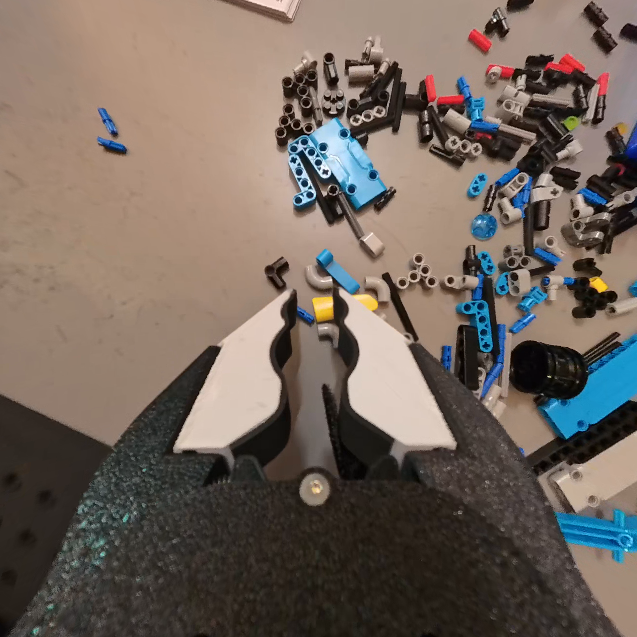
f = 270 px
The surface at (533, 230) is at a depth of 0.171 m.
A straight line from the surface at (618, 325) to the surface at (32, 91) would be 0.410 m long.
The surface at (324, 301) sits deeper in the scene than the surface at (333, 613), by 0.127 m.
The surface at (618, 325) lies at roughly 0.169 m from the camera.
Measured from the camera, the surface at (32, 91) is 0.178 m away.
